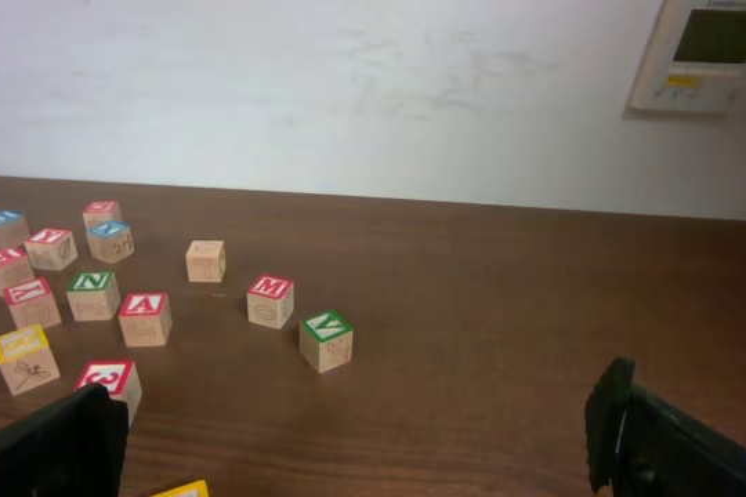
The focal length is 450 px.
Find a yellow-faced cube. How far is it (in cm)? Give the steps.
Pixel: (206, 254)
Edges: (206, 240), (206, 280)
Size in the image = 280 − 240 = 40 px
Physical size ≈ 3.8 cm
Distance from the camera = focal length × physical size / size in the image = 450 × 3.8 / 40 = 42.8 cm
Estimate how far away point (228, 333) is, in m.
0.371
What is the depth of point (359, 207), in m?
0.604
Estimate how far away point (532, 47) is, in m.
0.537
